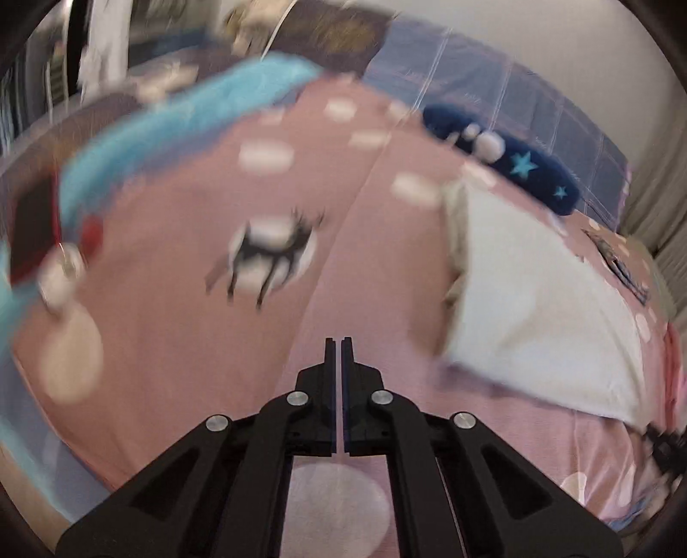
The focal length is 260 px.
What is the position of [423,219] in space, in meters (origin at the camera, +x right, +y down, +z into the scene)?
(0.077, -0.055, 0.234)

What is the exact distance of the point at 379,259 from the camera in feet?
0.629

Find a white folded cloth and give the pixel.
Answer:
(537, 308)

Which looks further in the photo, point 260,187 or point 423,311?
point 260,187

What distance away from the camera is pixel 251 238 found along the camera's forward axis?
0.624 ft

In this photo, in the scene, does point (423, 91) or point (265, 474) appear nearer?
point (265, 474)

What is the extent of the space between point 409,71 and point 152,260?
1.090 metres

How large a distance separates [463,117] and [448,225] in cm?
34.4

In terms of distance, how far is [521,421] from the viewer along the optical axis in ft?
0.428

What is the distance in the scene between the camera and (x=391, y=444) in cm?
6.1

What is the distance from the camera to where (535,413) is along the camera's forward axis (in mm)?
135

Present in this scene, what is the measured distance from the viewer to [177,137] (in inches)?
10.21

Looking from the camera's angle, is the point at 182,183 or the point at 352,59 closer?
the point at 182,183

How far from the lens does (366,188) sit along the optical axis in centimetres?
25.0

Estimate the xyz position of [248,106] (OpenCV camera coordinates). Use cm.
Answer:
(-16.3, -30.6, 37.6)

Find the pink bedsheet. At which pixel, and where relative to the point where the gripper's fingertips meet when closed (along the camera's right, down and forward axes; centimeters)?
(172, 343), offset (-9.6, 0.2, -0.4)

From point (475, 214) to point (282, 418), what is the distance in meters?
0.251

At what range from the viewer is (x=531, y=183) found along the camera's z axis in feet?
1.264

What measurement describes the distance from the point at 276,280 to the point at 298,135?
0.266 m
